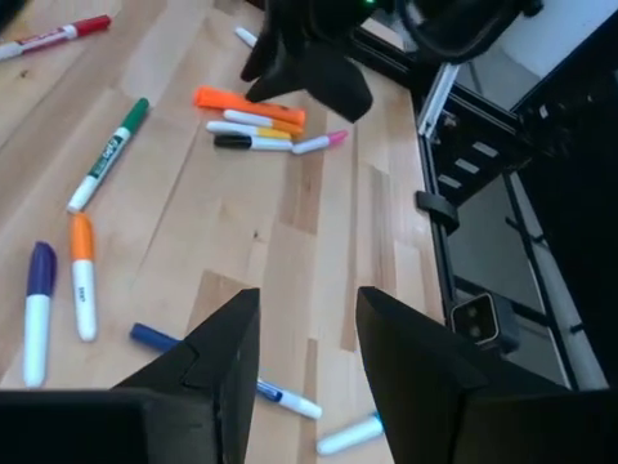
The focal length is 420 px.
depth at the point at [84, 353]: 23.3 cm
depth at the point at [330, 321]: 33.7 cm
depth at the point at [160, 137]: 35.8 cm
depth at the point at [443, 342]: 7.5 cm
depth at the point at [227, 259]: 32.2 cm
